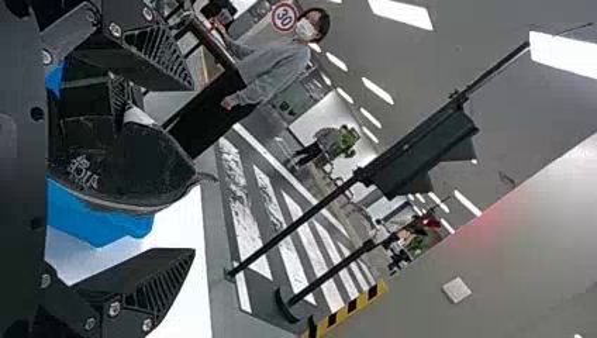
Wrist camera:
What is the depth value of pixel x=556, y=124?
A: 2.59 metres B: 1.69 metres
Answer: A: 2.59 metres
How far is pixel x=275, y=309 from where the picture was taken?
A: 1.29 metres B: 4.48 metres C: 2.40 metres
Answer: C: 2.40 metres
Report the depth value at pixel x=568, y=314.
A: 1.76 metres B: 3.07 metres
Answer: A: 1.76 metres
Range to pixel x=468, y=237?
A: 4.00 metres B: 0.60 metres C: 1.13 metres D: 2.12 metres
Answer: D: 2.12 metres
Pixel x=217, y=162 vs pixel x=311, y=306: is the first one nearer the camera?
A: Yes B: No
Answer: B: No
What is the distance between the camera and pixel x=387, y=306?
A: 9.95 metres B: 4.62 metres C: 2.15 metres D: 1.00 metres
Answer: C: 2.15 metres
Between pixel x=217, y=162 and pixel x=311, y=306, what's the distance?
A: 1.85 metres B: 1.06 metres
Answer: A: 1.85 metres
